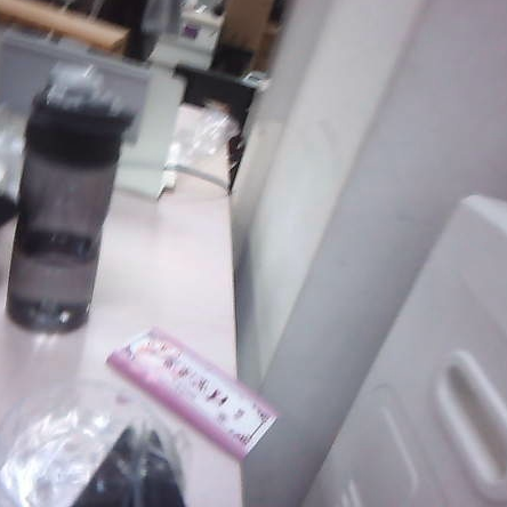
[INFO] gap fingertips the pink card (m): 0.304
[INFO] the bottle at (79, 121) forward distance from tips along the gripper's pointing direction (m): 0.271
[INFO] L/R of the bottle w.r.t. gripper: left
